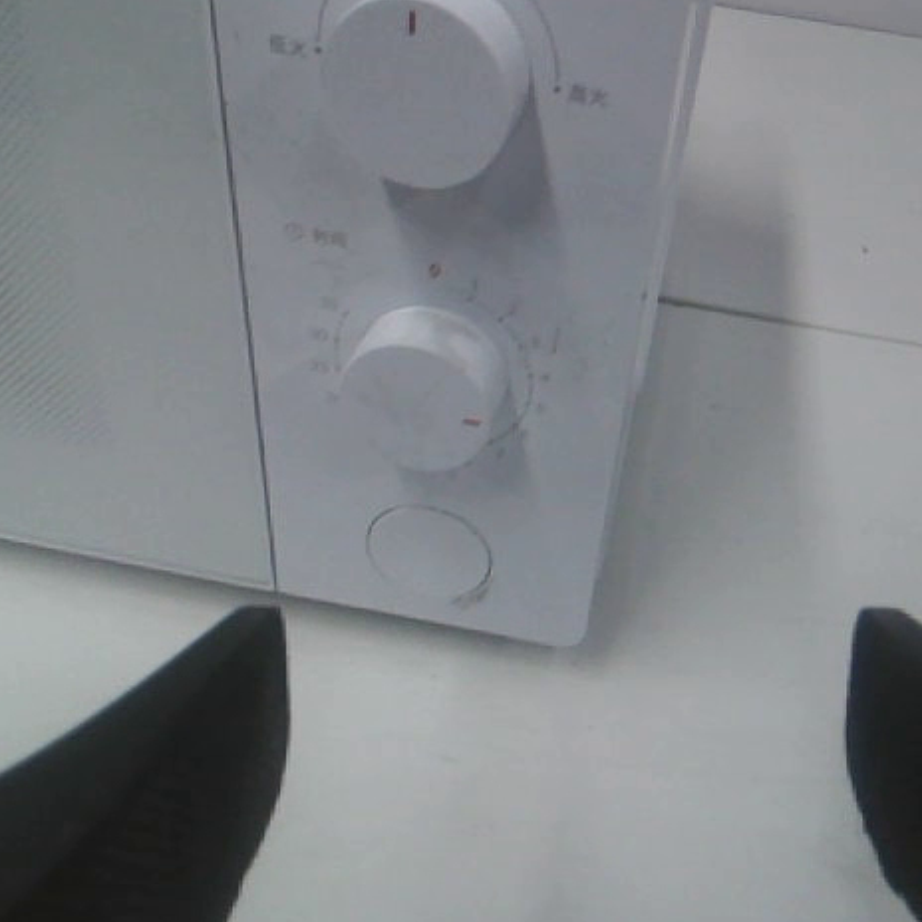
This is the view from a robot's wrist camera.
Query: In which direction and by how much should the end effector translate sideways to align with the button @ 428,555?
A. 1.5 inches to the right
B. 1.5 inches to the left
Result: B.
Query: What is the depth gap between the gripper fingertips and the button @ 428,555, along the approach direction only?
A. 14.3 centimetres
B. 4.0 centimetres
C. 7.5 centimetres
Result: A.
